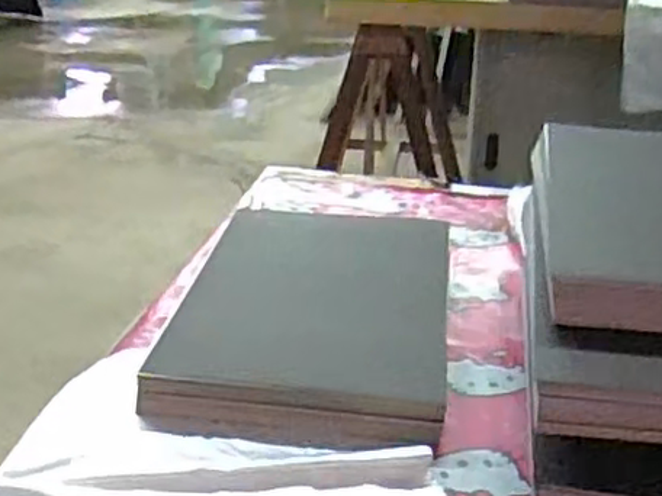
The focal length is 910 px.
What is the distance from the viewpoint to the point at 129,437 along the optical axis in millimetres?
714

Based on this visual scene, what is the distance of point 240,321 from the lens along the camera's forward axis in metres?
0.838

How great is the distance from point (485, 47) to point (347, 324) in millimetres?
1552

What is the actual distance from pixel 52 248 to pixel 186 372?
2181 millimetres

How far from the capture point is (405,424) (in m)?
0.732

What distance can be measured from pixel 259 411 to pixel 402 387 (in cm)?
12.6

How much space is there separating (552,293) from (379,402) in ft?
0.595

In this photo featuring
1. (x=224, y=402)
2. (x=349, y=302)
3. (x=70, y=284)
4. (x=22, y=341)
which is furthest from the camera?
(x=70, y=284)

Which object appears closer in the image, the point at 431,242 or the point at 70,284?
the point at 431,242

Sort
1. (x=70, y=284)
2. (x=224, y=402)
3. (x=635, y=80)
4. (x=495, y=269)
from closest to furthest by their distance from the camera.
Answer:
(x=224, y=402) → (x=495, y=269) → (x=635, y=80) → (x=70, y=284)

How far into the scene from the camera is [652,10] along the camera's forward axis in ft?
6.179

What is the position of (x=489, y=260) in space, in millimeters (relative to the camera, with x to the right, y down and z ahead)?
(182, 14, 1038)

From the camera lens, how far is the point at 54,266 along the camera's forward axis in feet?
8.934

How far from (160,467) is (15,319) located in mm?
1904

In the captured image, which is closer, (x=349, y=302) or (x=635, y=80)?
(x=349, y=302)

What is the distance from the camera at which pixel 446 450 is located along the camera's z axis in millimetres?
731

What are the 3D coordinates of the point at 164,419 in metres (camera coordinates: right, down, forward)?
(-0.136, 0.141, 0.739)

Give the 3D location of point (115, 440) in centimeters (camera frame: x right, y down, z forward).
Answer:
(-16.9, 15.1, 71.0)

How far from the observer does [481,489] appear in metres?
0.680

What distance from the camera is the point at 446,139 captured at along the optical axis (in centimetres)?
282.7

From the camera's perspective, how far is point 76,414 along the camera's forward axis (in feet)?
2.457

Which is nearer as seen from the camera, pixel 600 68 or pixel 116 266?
pixel 600 68

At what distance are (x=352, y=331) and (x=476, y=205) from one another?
1.328 ft
